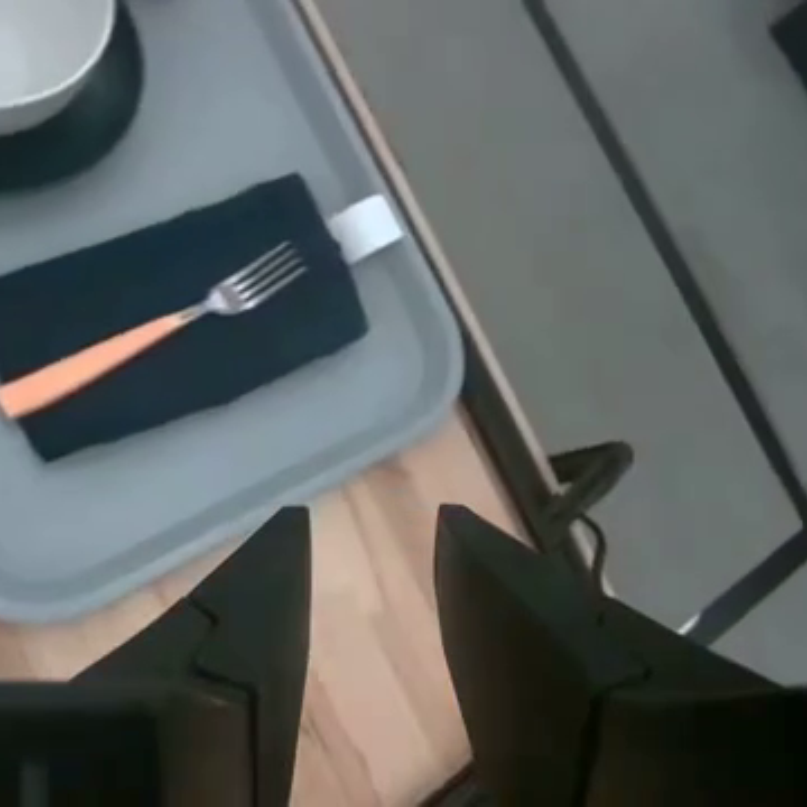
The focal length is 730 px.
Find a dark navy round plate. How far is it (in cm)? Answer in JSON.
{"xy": [19, 160], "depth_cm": 40.8}
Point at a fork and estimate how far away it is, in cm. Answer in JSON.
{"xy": [28, 393], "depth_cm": 39.7}
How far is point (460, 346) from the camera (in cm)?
50.2
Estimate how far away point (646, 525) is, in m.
1.65
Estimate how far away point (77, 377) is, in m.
0.41
